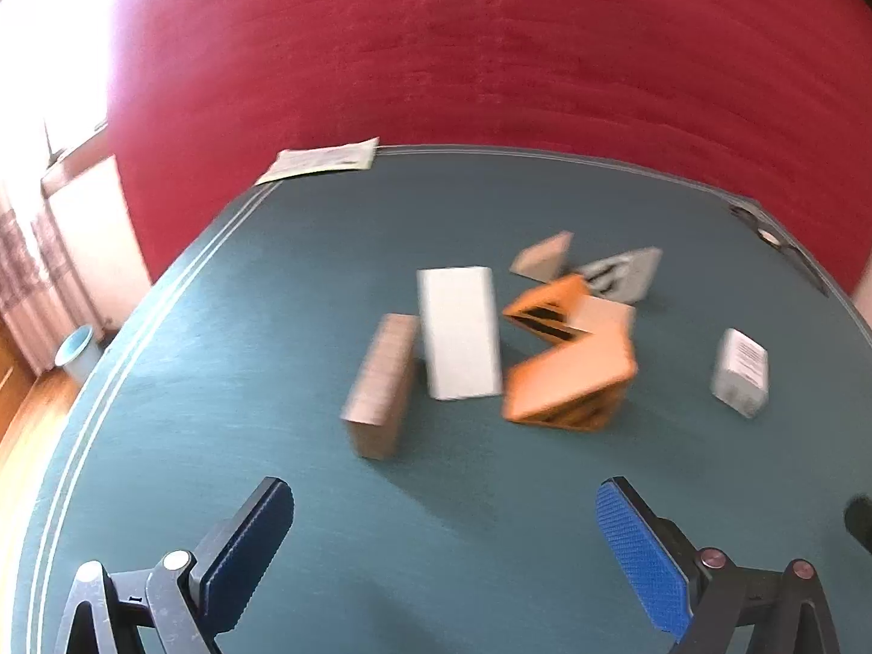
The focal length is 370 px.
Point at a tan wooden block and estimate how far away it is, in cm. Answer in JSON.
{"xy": [382, 377], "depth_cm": 14.3}
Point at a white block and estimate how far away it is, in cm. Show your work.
Position in the image: (460, 335)
Edge pixels: (453, 267), (467, 398)
Size in the image = sqrt((467 - 453)^2 + (398 - 267)^2) = 132 px
Physical size ≈ 6.0 cm
Distance from the camera = focal length * physical size / size in the image = 370 * 6.0 / 132 = 16.8 cm
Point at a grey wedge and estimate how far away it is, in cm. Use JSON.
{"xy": [622, 274], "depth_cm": 19.4}
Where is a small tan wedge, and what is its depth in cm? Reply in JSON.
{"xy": [542, 258], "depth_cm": 21.7}
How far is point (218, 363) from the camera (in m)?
0.186
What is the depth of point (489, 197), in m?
0.319
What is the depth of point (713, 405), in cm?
16.4
